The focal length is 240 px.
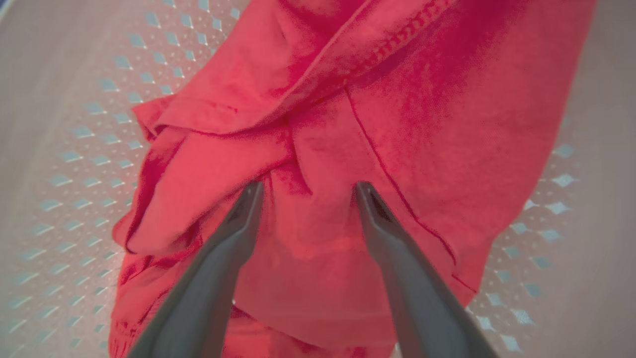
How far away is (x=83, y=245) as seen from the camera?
144 mm

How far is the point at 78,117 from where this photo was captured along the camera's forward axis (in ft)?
0.378

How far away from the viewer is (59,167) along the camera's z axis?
0.383 feet

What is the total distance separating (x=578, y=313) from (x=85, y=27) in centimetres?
40.0

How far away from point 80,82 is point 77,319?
14.9cm

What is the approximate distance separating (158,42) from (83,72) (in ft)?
0.135

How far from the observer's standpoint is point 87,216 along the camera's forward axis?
0.140m

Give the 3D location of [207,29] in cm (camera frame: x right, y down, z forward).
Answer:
(-6.8, -8.8, 14.8)

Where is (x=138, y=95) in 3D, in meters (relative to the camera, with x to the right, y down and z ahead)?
(-0.105, -0.044, 0.139)

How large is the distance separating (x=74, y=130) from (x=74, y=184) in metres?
0.032

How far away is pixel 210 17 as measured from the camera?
0.143 m

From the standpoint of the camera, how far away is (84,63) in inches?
4.17

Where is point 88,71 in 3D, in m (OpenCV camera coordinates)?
(-0.109, -0.047, 0.109)

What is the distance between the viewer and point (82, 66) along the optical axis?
106 millimetres

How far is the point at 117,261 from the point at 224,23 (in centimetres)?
18.5

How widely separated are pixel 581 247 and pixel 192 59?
1.118ft

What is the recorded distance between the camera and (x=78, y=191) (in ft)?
0.429

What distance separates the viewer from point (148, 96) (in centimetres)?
14.5
